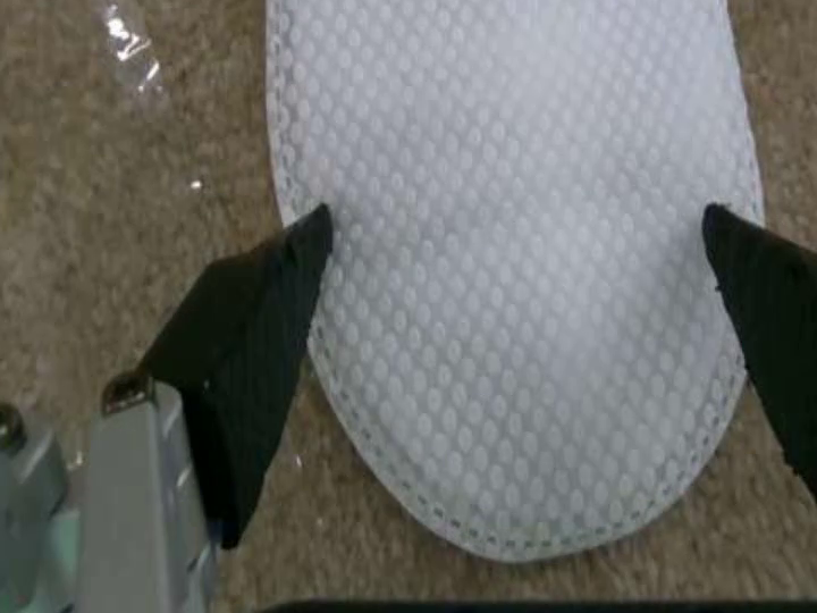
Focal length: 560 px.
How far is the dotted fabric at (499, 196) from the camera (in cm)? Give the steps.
Actual size ≈ 12.0 cm
Endpoints: (278, 196), (759, 196)
Apparent size = 759 − 278 = 481 px
Depth = focal length × actual size / apparent size = 560 × 12.0 / 481 = 14.0 cm
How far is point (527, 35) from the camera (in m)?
0.144
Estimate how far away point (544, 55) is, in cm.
14.4
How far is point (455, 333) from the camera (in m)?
0.133
